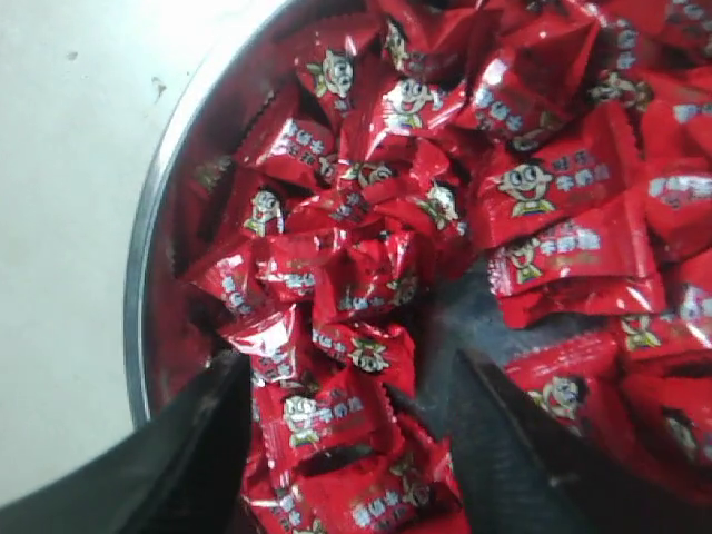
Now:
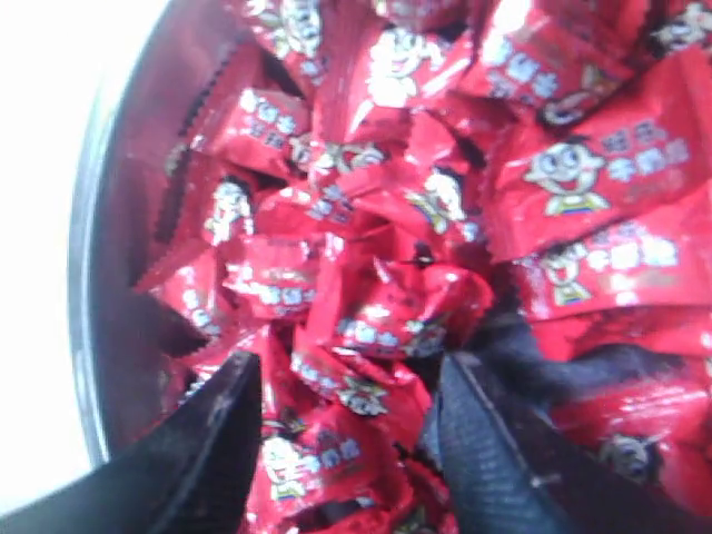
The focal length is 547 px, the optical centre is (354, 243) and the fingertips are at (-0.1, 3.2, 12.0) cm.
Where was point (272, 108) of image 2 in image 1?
[307, 134]
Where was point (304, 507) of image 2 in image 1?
[318, 451]
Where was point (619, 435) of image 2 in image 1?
[556, 377]
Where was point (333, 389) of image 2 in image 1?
[345, 352]
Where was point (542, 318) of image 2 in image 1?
[507, 295]
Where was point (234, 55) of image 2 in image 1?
[280, 93]
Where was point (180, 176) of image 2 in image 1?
[227, 186]
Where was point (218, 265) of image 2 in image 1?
[252, 257]
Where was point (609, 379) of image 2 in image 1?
[552, 339]
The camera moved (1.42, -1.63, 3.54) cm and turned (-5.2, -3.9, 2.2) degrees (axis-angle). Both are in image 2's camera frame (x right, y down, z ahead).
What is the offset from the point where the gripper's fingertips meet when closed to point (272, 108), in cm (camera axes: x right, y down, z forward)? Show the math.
Same point in image 1: (307, 134)
Lens distortion: small
Without the rotation = (307, 134) rotated by (5.2, 3.9, -2.2) degrees = (339, 83)
Shift in x = 339 - 272 = 67 px
Pixels from centre = 339 - 354 = -15 px
Depth = (focal length * move right - pixels from centre * move ahead) / shift = (547 * 1.42 - (-15) * 3.54) / 67 = (776.74 - (-53.1)) / 67 = 829.84 / 67 = 12.4 cm
Right of the camera = (x - centre x) * depth / focal length = (272 - 354) * 12.4 / 547 = -1.9 cm
Down from the camera = (y - centre y) * depth / focal length = (108 - 243) * 12.4 / 547 = -3.1 cm
Offset = (right, down, depth) - fingertips = (-1.9, -3.1, 12.4) - (-0.1, 3.2, 12.0) = (-1.8, -6.3, 0.4) cm
Between the fingers? no
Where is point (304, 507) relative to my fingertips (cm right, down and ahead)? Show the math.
Same point in image 1: (318, 451)
Lens distortion: small
Without the rotation = (318, 451) rotated by (5.2, 3.9, -2.2) degrees = (363, 396)
Shift in y = 396 - 507 = -111 px
Pixels from centre = 396 - 243 = 153 px
Depth = (focal length * move down - pixels from centre * move ahead) / shift = (547 * (-1.63) - 153 * 3.54) / (-111) = (-891.61 - 541.62) / (-111) = -1433.23 / (-111) = 12.9 cm
Right of the camera = (x - centre x) * depth / focal length = (304 - 354) * 12.9 / 547 = -1.2 cm
Down from the camera = (y - centre y) * depth / focal length = (507 - 243) * 12.9 / 547 = 6.2 cm
Offset = (right, down, depth) - fingertips = (-1.2, 6.2, 12.9) - (-0.1, 3.2, 12.0) = (-1.1, 3.0, 0.9) cm
Between the fingers? no
